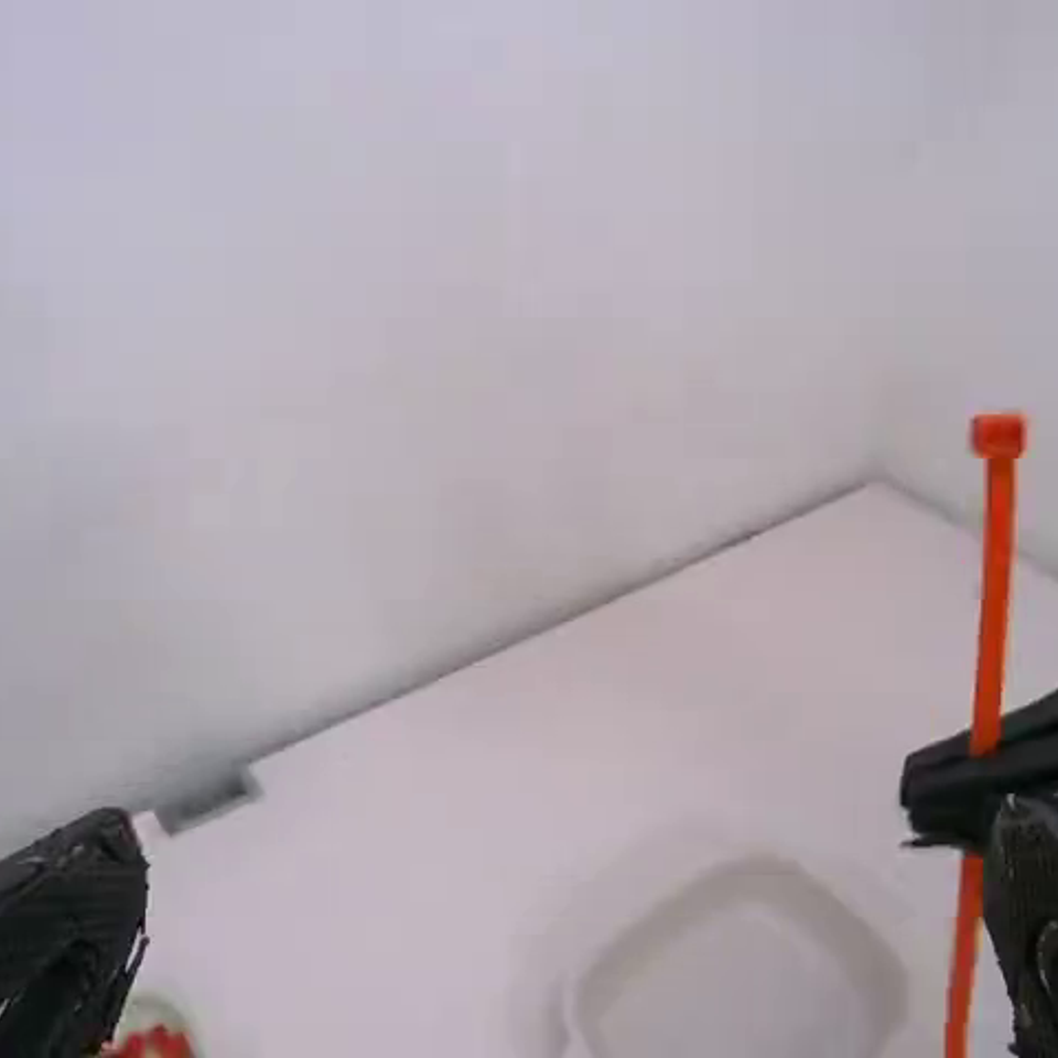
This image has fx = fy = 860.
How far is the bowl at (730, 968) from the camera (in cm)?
50.4
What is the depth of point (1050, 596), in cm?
86.8
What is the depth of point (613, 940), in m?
0.49
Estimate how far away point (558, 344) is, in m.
0.64
